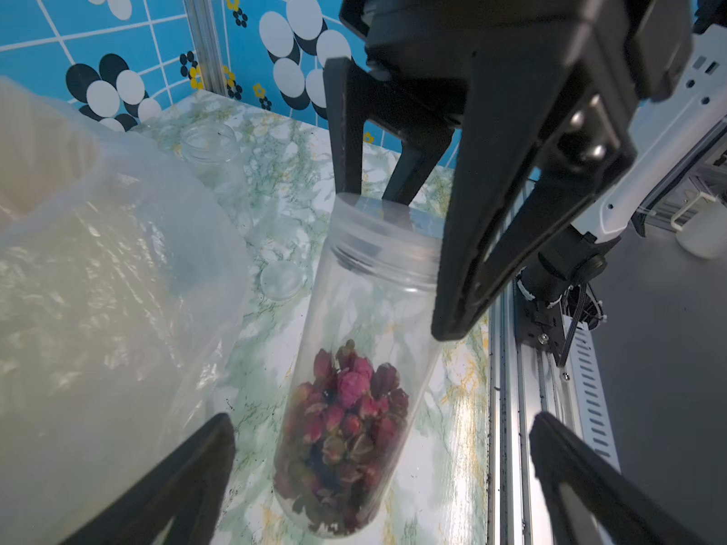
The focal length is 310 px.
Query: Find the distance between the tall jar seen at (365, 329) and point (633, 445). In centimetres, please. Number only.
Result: 46.4
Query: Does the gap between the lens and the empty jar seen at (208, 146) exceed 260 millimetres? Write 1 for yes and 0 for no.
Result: 1
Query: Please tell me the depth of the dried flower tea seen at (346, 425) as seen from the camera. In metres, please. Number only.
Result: 0.123
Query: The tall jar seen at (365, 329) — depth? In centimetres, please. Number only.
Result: 10.9
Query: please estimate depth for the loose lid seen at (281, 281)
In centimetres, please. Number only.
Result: 44.0
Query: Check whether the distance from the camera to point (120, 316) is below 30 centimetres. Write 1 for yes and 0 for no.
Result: 1
